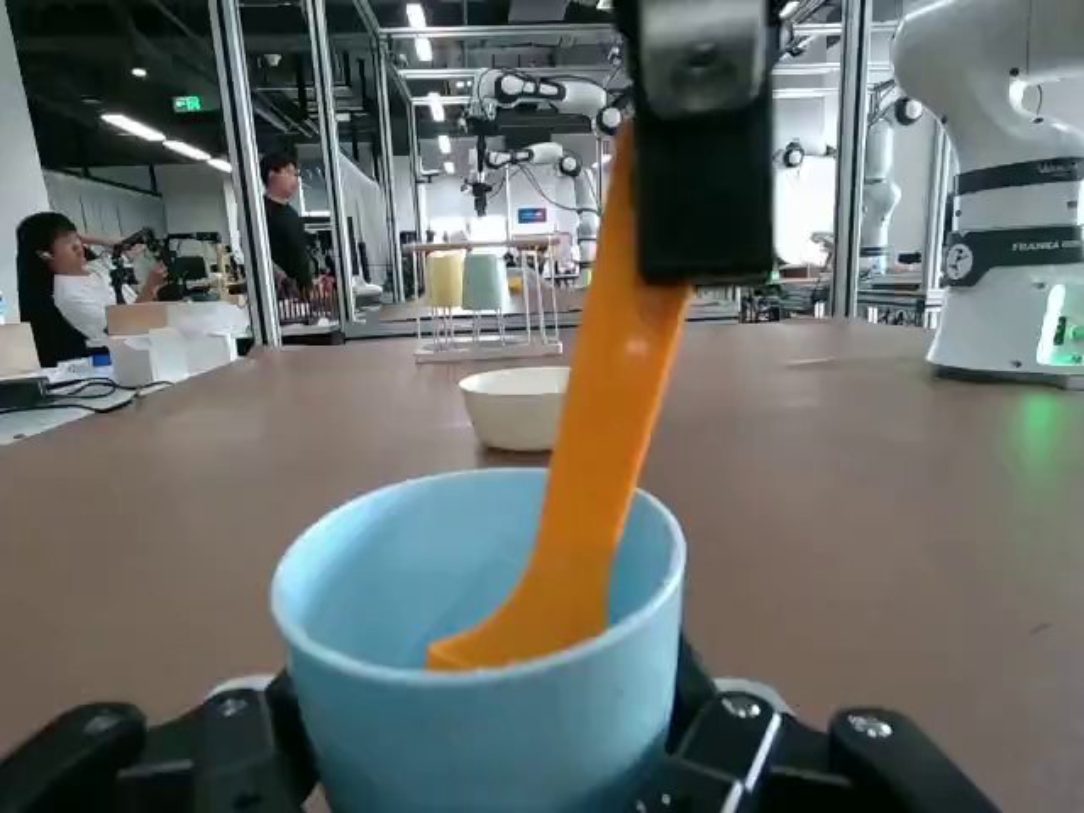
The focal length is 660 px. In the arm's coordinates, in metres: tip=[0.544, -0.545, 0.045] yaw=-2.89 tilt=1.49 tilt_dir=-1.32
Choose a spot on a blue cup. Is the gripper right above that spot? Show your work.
Blue cup: at (559, 732)
Where the gripper would land: (510, 629)
Error right in the image ≈ 0.012 m
Error up in the image ≈ -0.064 m
Image right, in the arm's axes = (cos(yaw), sin(yaw)) = (cos(-2.89), sin(-2.89)) = (-0.969, -0.249)
Image up, in the arm's axes = (-sin(yaw), cos(yaw)) = (0.249, -0.969)
Move = error right × image right + error up × image up = 0.012 × (-0.969, -0.249) + (-0.064) × (0.249, -0.969) = (-0.028, 0.059) m
Goal = tip + move = (0.544, -0.545) + (-0.028, 0.059) = (0.516, -0.486) m
Length of the move = √((-0.028)² + 0.059²) = 0.065 m
Lined up (within 0.02 m)? 0.065 ≥ 0.02, so no
